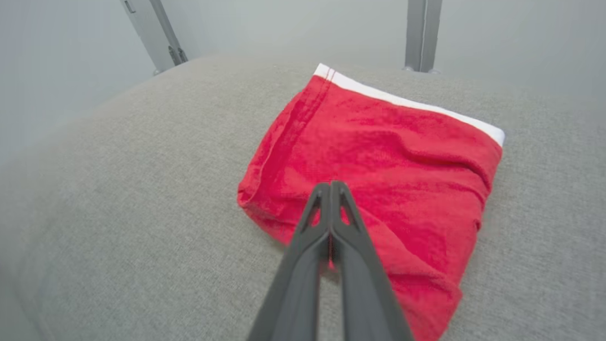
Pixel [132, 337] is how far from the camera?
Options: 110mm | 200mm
200mm

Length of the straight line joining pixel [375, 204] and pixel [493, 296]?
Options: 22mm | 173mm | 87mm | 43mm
87mm

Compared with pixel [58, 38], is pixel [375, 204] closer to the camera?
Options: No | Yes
Yes

